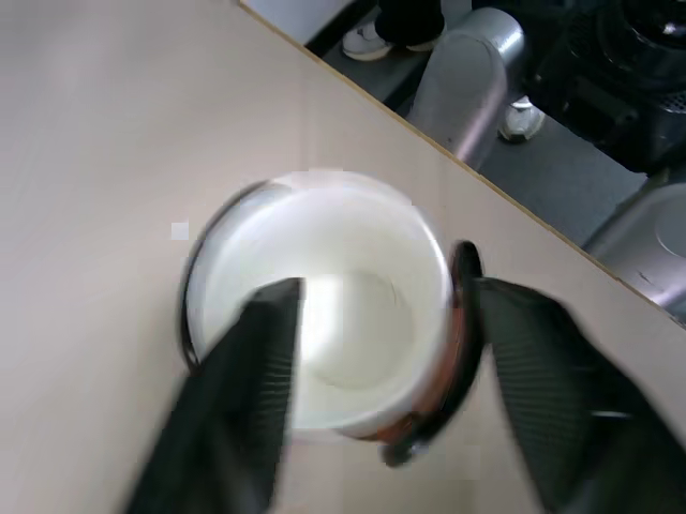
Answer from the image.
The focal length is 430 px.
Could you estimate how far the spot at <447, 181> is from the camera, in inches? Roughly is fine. 10 inches
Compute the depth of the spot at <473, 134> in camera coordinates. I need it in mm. 390 millimetres
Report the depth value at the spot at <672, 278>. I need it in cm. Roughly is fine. 37 centimetres
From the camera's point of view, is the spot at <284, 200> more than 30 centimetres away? No
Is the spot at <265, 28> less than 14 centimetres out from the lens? No
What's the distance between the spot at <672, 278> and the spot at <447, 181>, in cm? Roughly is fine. 28 centimetres
